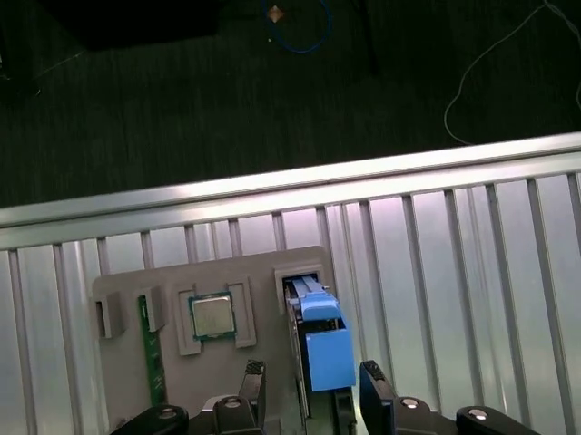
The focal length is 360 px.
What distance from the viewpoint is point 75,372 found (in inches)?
12.24

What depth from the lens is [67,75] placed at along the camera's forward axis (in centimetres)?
113.4

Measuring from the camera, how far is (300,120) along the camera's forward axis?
1.150 meters

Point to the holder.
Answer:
[121,363]

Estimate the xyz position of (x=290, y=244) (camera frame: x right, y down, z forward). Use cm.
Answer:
(0.0, 2.0, 32.0)

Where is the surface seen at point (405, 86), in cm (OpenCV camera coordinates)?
(37.6, -44.4, 117.0)

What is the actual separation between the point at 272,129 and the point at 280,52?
0.256 meters

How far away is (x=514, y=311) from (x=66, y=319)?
1.312 feet

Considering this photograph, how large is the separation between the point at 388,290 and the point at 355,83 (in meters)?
0.992

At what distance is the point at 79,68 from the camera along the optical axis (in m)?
1.135

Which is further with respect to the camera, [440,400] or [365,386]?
[440,400]

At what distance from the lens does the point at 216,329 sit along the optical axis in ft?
0.969

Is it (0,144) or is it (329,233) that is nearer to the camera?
(329,233)

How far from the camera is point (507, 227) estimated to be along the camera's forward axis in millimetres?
327

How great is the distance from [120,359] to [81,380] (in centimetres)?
4.3

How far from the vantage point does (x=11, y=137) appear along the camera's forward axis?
3.689ft

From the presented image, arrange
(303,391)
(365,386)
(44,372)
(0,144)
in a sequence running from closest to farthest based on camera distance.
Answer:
(365,386)
(303,391)
(44,372)
(0,144)

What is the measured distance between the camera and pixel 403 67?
117.3 centimetres
